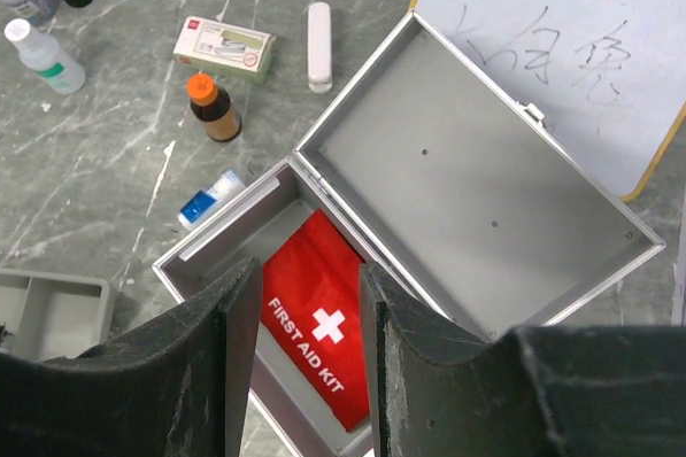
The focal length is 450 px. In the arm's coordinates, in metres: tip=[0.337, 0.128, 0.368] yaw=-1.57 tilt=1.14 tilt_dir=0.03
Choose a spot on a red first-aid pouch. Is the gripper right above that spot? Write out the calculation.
Red first-aid pouch: at (311, 277)
Spot straight below the gripper: (341, 308)
Offset right in the picture ≈ -0.029 m
Offset up in the picture ≈ 0.031 m
Picture right, in the arm's axes = (cos(yaw), sin(yaw)) = (cos(-1.57), sin(-1.57)) = (0.001, -1.000)
Picture up, in the arm's axes = (-sin(yaw), cos(yaw)) = (1.000, 0.001)
Move = offset right × picture right + offset up × picture up = -0.029 × (0.001, -1.000) + 0.031 × (1.000, 0.001) = (0.031, 0.029) m
Target = tip + move = (0.337, 0.128) + (0.031, 0.029) = (0.368, 0.157) m
Distance to move = √(0.031² + 0.029²) = 0.042 m
Lined up (within 0.02 m)? 0.042 ≥ 0.02, so no
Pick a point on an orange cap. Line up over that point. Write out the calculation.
Orange cap: at (201, 90)
Spot straight below the gripper: (341, 308)
Offset right in the picture ≈ -0.141 m
Offset up in the picture ≈ 0.217 m
Picture right, in the arm's axes = (cos(yaw), sin(yaw)) = (cos(-1.57), sin(-1.57)) = (0.001, -1.000)
Picture up, in the arm's axes = (-sin(yaw), cos(yaw)) = (1.000, 0.001)
Move = offset right × picture right + offset up × picture up = -0.141 × (0.001, -1.000) + 0.217 × (1.000, 0.001) = (0.217, 0.141) m
Target = tip + move = (0.337, 0.128) + (0.217, 0.141) = (0.554, 0.269) m
Distance to move = √(0.217² + 0.141²) = 0.259 m
Lined up before moving (within 0.02 m)? 0.259 ≥ 0.02, so no
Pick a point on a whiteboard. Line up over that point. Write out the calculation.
Whiteboard: at (583, 41)
Spot straight below the gripper: (341, 308)
Offset right in the picture ≈ 0.247 m
Offset up in the picture ≈ 0.261 m
Picture right, in the arm's axes = (cos(yaw), sin(yaw)) = (cos(-1.57), sin(-1.57)) = (0.001, -1.000)
Picture up, in the arm's axes = (-sin(yaw), cos(yaw)) = (1.000, 0.001)
Move = offset right × picture right + offset up × picture up = 0.247 × (0.001, -1.000) + 0.261 × (1.000, 0.001) = (0.261, -0.247) m
Target = tip + move = (0.337, 0.128) + (0.261, -0.247) = (0.598, -0.119) m
Distance to move = √(0.261² + (-0.247)²) = 0.359 m
Lined up before moving (within 0.02 m)? 0.359 ≥ 0.02, so no
